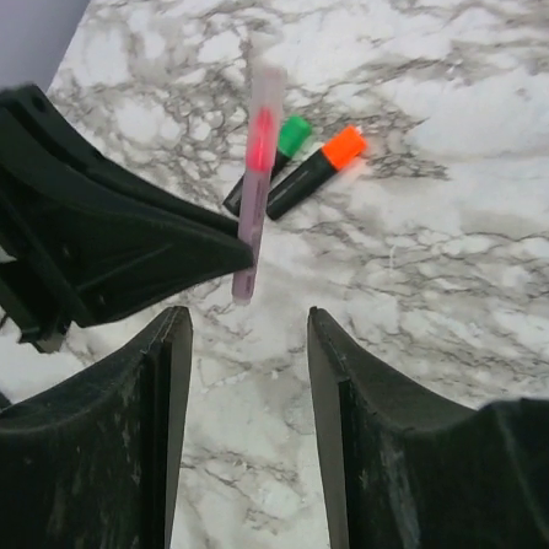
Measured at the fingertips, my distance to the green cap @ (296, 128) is 31.6 centimetres.
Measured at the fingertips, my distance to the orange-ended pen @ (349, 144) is 29.0 centimetres.
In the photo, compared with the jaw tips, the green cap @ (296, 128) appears higher.
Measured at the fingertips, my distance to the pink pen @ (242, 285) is 9.0 centimetres.
